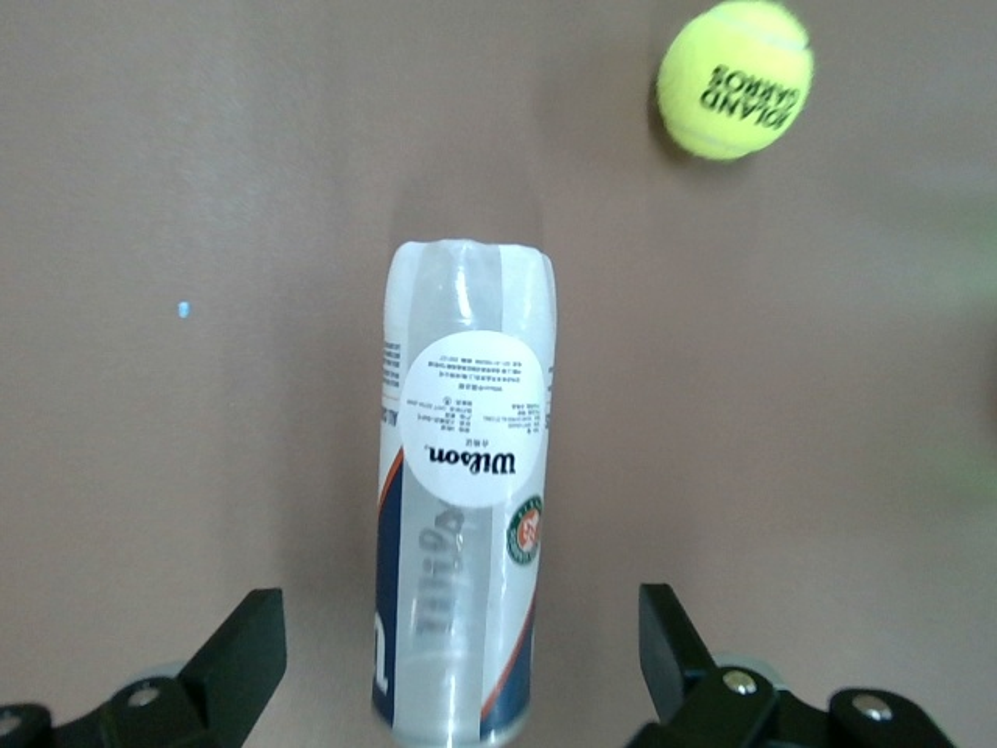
the ball lateral displacement relative to the gripper (cm):
11.4 right
Cam view up-or-down from the tool axis for the ball:
up
in-hand camera vertical offset from the tool axis to the can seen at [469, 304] (cm):
7.9 up
